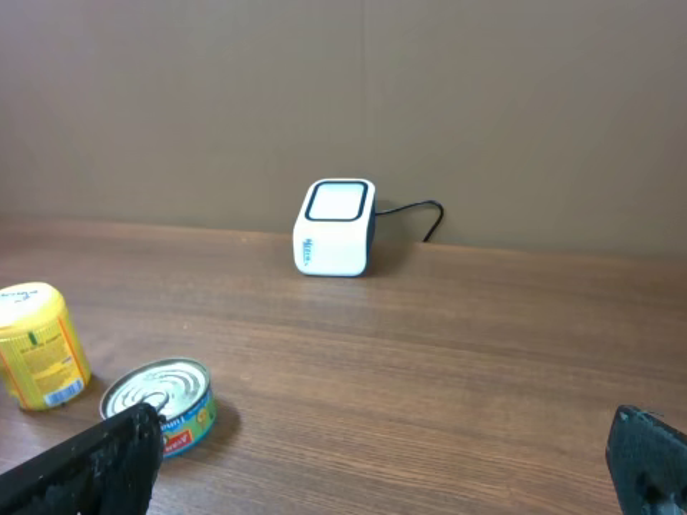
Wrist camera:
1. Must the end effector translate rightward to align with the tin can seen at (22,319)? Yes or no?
no
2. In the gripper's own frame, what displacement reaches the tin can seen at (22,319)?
10.5 in to the left, 4.4 in down, 8.3 in forward
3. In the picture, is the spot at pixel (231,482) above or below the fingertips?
below
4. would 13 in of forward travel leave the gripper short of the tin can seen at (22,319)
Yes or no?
no
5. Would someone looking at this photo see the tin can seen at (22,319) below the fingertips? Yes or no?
no
